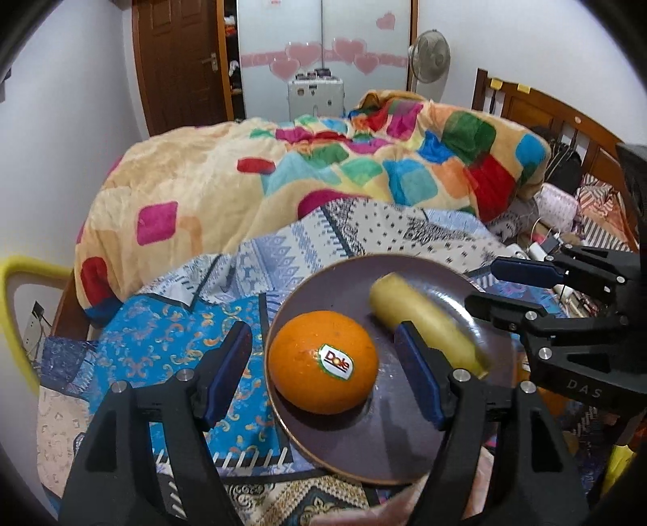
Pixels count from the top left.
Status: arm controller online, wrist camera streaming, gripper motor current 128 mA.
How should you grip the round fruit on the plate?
Gently, to avoid bruising it

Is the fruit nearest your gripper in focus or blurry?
In focus

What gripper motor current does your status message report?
128 mA

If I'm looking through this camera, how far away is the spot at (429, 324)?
15.7 centimetres.

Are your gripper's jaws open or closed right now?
Your gripper's jaws are open.

